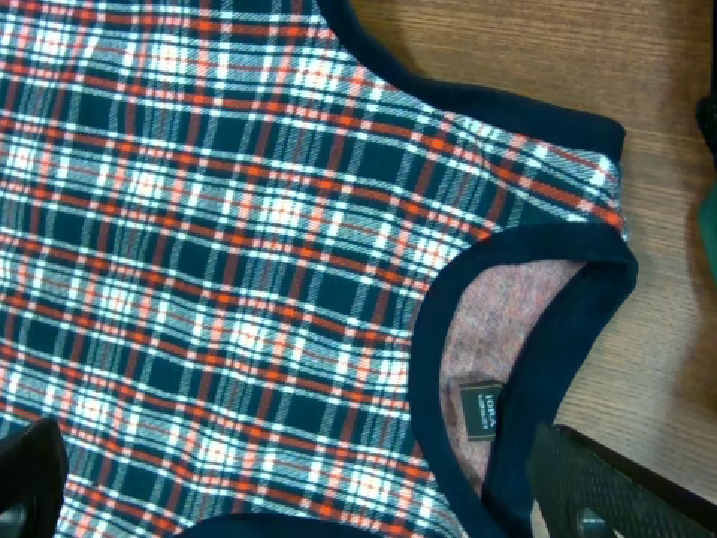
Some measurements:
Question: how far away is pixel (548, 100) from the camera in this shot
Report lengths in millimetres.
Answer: The depth is 257 mm.

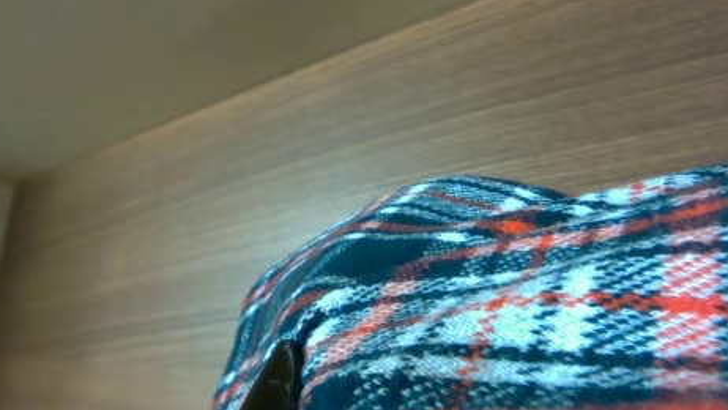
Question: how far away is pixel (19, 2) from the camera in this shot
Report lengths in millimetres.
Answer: The depth is 374 mm.

